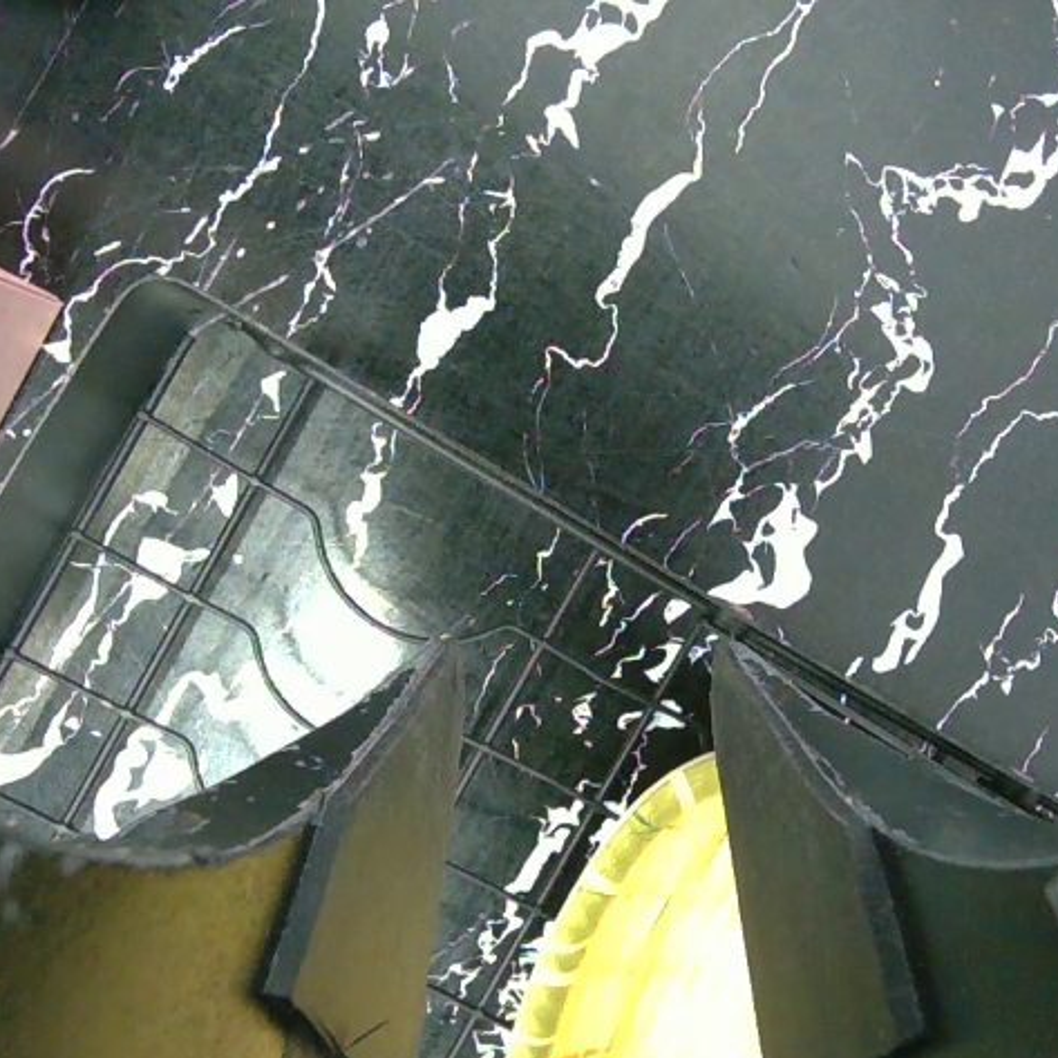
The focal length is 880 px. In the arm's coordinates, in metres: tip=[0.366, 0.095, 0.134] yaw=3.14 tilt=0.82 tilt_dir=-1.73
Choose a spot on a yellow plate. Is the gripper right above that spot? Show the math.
Yellow plate: pixel (638, 989)
Spot straight below the gripper: (525, 587)
Offset right in the image ≈ 0.029 m
Offset up in the image ≈ -0.114 m
Image right, in the arm's axes = (cos(yaw), sin(yaw)) = (cos(3.14), sin(3.14)) = (-1.000, 0.002)
Image up, in the arm's axes = (-sin(yaw), cos(yaw)) = (-0.002, -1.000)
Move = offset right * image right + offset up * image up = 0.029 * (-1.000, 0.002) + (-0.114) * (-0.002, -1.000) = (-0.029, 0.114) m
New position = tip + move = (0.366, 0.095) + (-0.029, 0.114) = (0.337, 0.209) m
Distance to move = sqrt((-0.029)^2 + 0.114^2) = 0.118 m
Lined up (within 0.02 m)? 0.118 >= 0.02, so no
